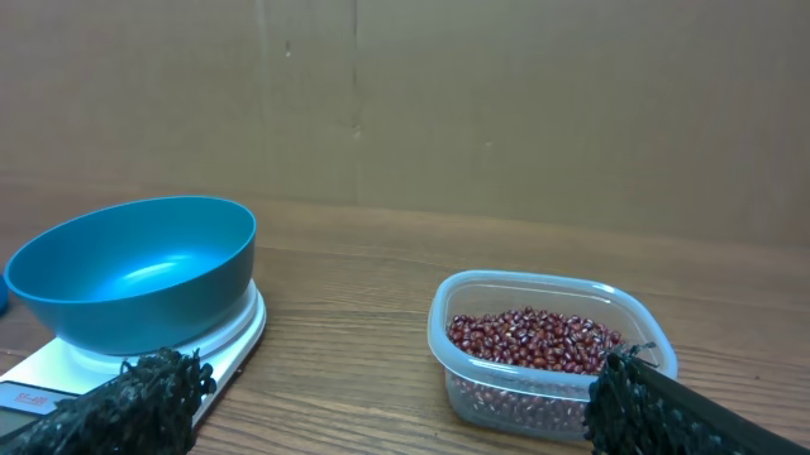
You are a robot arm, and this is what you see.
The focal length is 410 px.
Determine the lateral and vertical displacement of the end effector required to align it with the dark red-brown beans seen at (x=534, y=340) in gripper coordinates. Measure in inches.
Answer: right: 3.8 / down: 5.1
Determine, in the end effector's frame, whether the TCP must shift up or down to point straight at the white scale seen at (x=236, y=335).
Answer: down
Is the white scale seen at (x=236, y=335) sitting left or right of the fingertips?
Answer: left
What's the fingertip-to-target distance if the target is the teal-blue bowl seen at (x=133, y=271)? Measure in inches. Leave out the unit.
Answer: 14.6
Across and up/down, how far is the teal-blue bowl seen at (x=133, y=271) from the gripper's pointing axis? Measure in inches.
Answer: left: 9.7 / down: 4.8
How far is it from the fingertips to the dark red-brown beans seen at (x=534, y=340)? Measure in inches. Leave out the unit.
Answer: 9.1
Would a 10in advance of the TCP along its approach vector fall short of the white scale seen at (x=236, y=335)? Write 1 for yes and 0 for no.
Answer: 0
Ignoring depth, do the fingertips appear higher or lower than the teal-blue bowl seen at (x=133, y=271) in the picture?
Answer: lower
